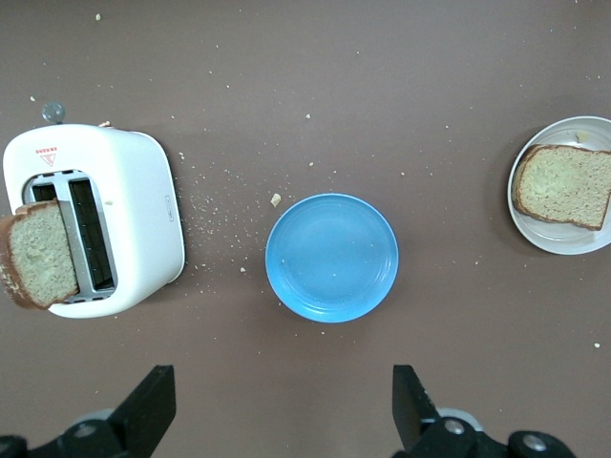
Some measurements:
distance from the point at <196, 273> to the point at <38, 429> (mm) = 403
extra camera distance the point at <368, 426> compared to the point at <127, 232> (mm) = 206
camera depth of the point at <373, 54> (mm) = 525
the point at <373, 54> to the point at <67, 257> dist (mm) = 474
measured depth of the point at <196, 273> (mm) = 582
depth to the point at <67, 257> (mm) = 415
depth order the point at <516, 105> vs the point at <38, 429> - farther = point at <38, 429>
